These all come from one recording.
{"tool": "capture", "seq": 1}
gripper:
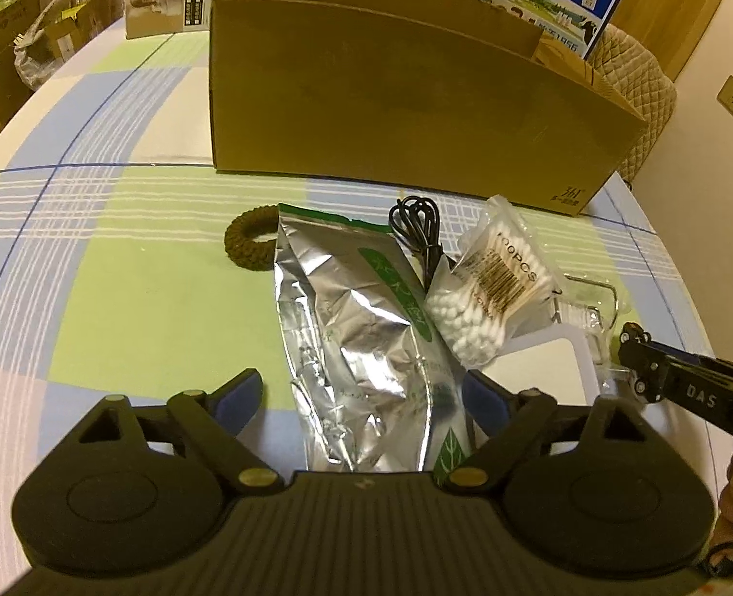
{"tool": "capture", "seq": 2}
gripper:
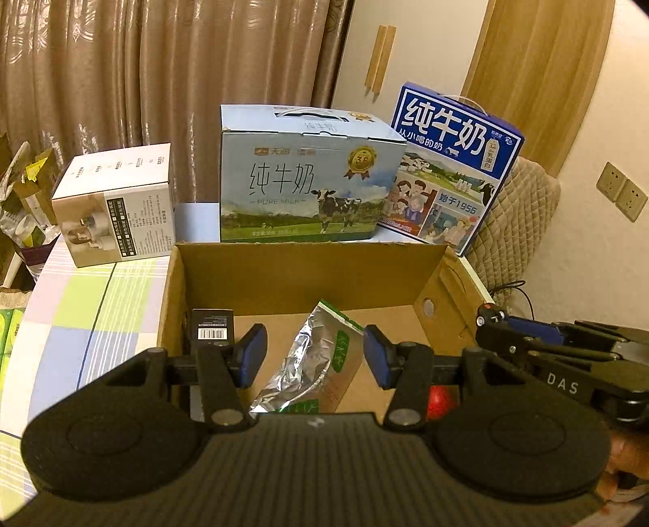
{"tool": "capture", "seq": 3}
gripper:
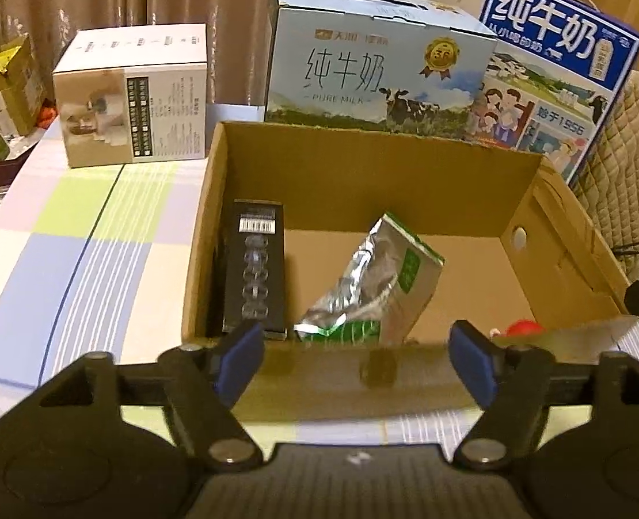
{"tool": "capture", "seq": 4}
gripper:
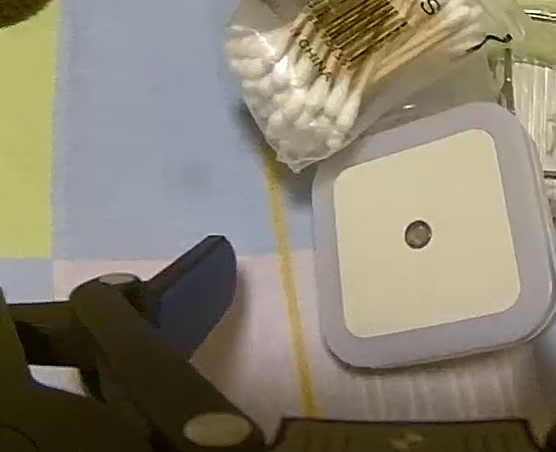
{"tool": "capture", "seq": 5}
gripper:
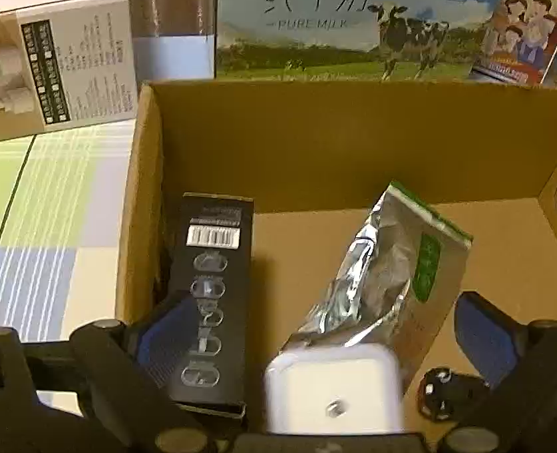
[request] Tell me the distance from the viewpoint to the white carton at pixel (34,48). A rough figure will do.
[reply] Approximately 347 millimetres.
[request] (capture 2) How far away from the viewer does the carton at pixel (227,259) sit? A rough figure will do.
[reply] Approximately 309 millimetres.
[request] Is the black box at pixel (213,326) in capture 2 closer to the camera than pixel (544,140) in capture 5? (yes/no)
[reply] Yes.
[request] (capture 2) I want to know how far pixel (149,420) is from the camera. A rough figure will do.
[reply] Approximately 51 millimetres.
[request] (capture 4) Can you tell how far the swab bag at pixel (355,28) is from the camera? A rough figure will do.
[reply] Approximately 169 millimetres.
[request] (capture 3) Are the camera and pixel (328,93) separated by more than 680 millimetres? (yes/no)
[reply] No.
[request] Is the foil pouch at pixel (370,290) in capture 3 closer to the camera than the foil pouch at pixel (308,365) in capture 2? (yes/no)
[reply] No.
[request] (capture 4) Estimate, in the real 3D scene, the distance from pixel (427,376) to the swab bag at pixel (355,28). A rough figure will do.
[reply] Approximately 108 millimetres.
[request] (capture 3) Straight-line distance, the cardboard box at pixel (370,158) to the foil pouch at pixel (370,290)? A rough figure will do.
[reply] Approximately 124 millimetres.
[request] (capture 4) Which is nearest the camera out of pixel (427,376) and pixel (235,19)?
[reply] Pixel (235,19).
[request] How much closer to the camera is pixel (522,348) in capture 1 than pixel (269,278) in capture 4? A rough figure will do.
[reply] 26 millimetres.
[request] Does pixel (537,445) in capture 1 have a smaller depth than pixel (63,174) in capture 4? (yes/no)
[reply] Yes.
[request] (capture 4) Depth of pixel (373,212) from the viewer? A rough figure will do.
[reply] Approximately 168 millimetres.
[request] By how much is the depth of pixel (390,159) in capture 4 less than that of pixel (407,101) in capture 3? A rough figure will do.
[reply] 332 millimetres.
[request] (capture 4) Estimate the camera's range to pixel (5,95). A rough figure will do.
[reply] Approximately 193 millimetres.
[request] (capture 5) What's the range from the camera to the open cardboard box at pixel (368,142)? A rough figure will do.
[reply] Approximately 335 millimetres.
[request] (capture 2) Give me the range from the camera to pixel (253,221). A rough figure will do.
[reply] Approximately 435 millimetres.
